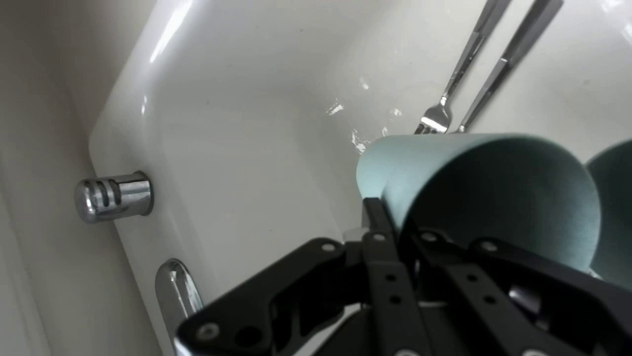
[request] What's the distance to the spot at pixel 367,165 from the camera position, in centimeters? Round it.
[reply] Measured from the camera, the spot at pixel 367,165 is 20 cm away.
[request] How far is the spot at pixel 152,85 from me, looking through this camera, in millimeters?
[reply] Measured from the camera, the spot at pixel 152,85 is 345 mm away.
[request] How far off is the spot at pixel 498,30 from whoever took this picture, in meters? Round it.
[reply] The distance between the lens and the spot at pixel 498,30 is 0.33 m.
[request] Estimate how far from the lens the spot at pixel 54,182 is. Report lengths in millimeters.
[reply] The range from the camera to the spot at pixel 54,182 is 422 mm.
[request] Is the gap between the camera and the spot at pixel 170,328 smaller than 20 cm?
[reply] Nope
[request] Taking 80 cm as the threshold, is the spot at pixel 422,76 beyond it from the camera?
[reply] Nope
